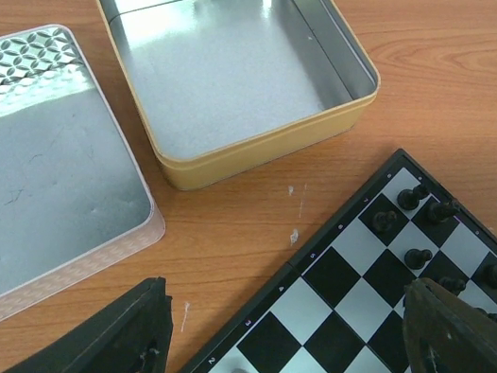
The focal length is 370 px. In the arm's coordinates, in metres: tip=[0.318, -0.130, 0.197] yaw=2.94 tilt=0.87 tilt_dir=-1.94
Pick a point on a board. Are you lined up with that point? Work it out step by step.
Board: at (318, 331)
Spot straight below the gripper: (239, 320)
Gap right in the picture ≈ 0.054 m
Gap up in the picture ≈ -0.006 m
Picture right, in the arm's axes = (cos(yaw), sin(yaw)) = (cos(2.94), sin(2.94)) = (-0.980, 0.200)
Picture up, in the arm's axes = (-sin(yaw), cos(yaw)) = (-0.200, -0.980)
Move = gap right × picture right + gap up × picture up = 0.054 × (-0.980, 0.200) + (-0.006) × (-0.200, -0.980) = (-0.052, 0.017) m
New position = tip + move = (0.318, -0.130) + (-0.052, 0.017) = (0.266, -0.113) m
Distance to move = √((-0.052)² + 0.017²) = 0.055 m
Lined up (within 0.02 m)? 0.055 ≥ 0.02, so no
